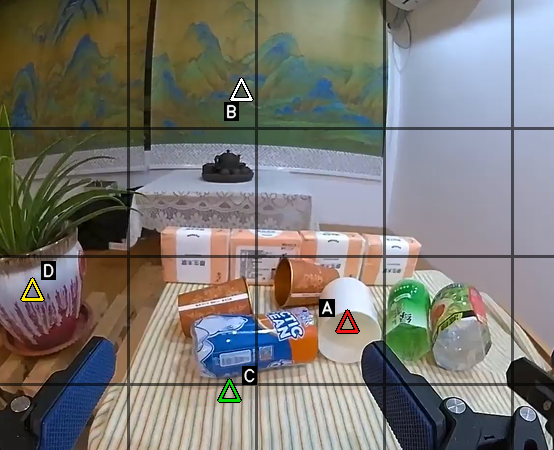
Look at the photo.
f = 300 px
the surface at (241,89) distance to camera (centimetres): 168
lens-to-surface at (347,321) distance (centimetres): 31
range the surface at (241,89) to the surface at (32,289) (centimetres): 169
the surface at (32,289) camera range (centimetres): 24
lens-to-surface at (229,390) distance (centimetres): 27
